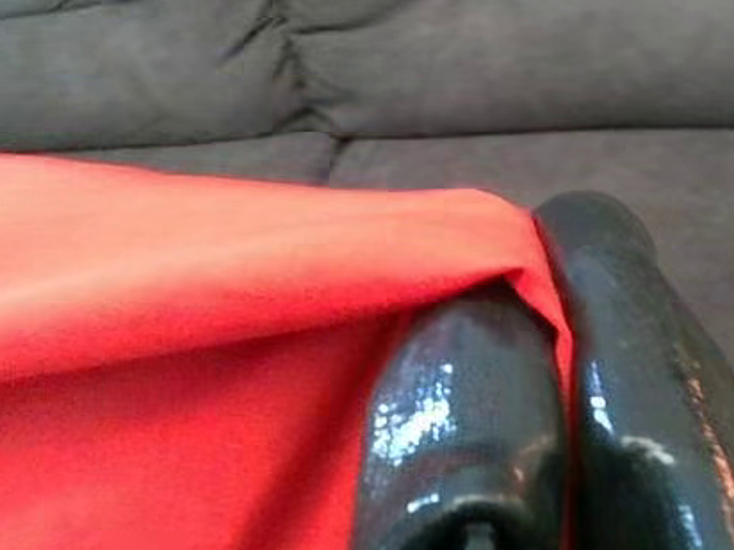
From the lens, point (57, 45) is about 63.3 centimetres away.
Point (375, 24) appears at a camera distance of 54.0 centimetres.
Measured in 3D, the distance from point (665, 120) to point (704, 22) is 7.1 centimetres.
The camera sees point (506, 169) at a depth of 50.2 centimetres.
In this photo, of point (471, 314) and point (665, 120), the one closer to the camera is point (471, 314).
The segment joining point (629, 315) and point (471, 314) has a length of 1.4 centimetres.
The camera depth at point (629, 315) is 6.1 centimetres.
